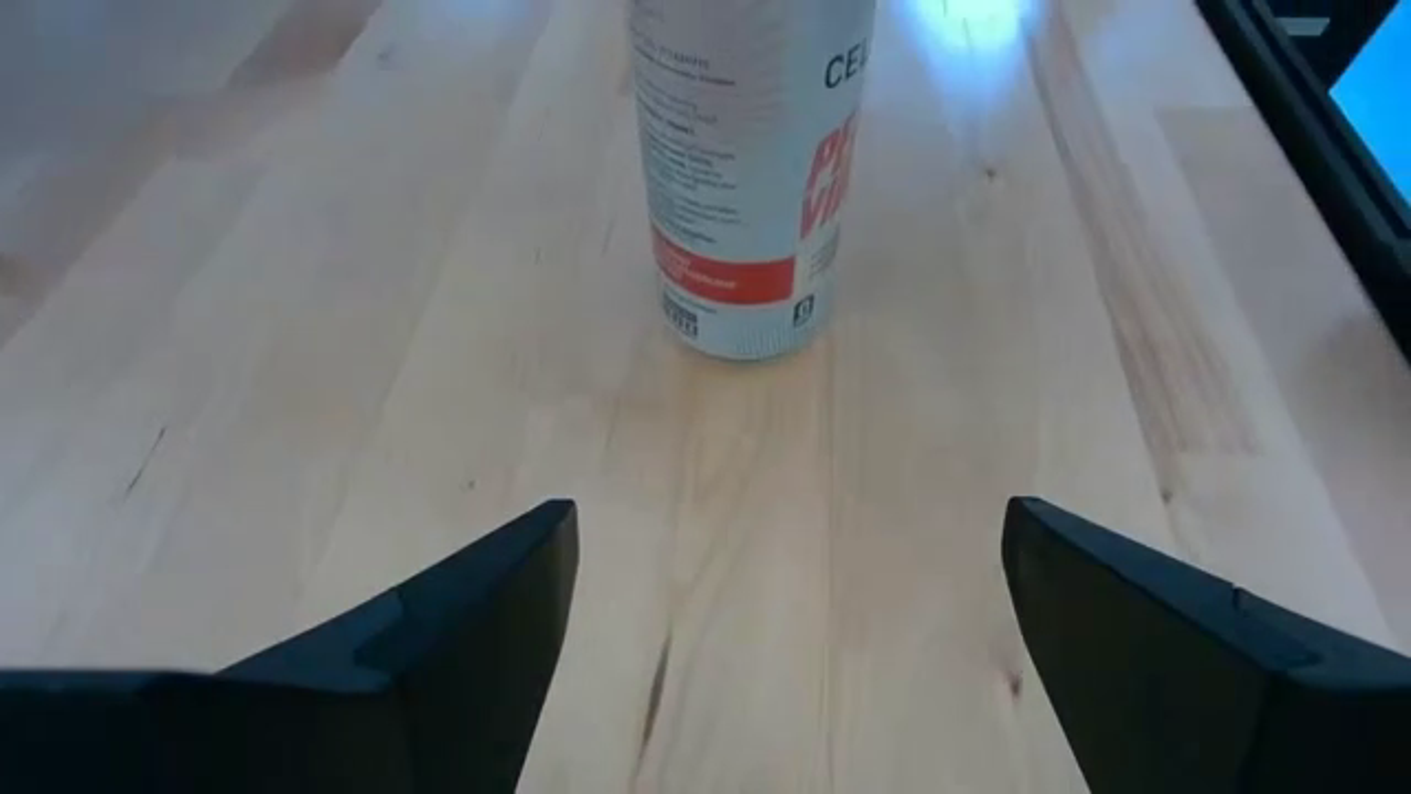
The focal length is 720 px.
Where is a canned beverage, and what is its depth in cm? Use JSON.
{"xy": [746, 65], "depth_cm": 15.6}
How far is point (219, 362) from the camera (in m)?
0.239
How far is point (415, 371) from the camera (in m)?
0.236
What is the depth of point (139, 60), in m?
0.346
